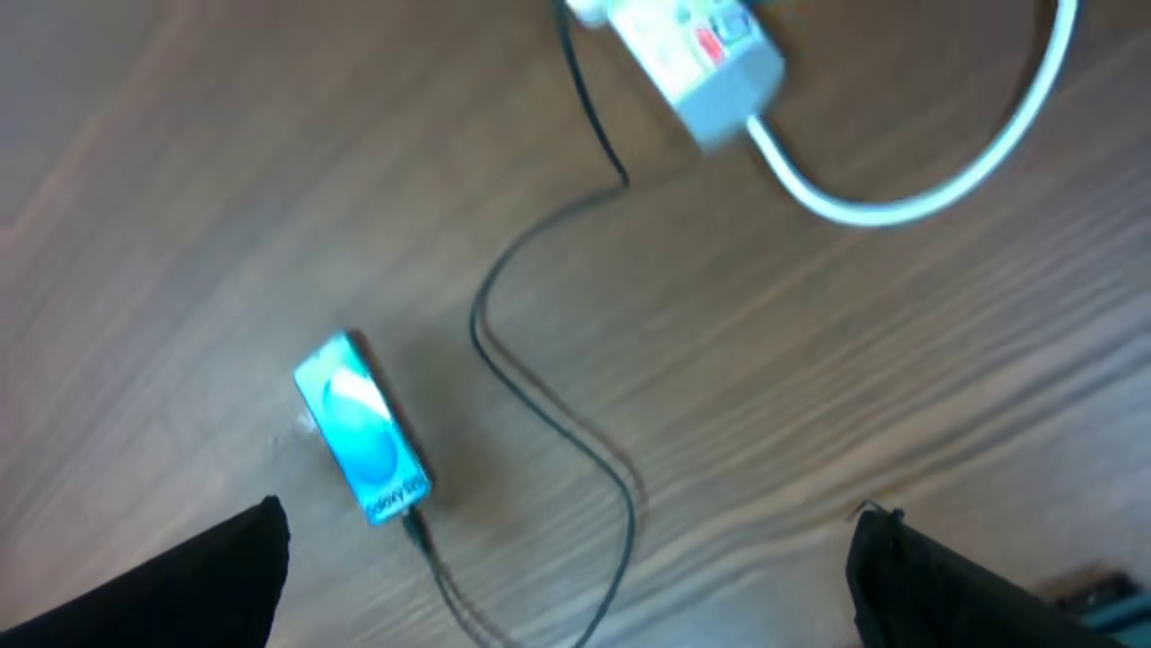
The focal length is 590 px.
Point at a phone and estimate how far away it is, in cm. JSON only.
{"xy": [356, 416], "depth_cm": 46.0}
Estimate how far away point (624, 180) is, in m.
0.388
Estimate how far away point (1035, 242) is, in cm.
31.4
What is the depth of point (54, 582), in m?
0.606
